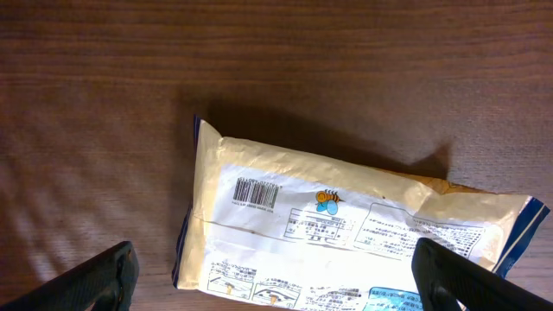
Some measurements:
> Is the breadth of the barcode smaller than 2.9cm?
yes
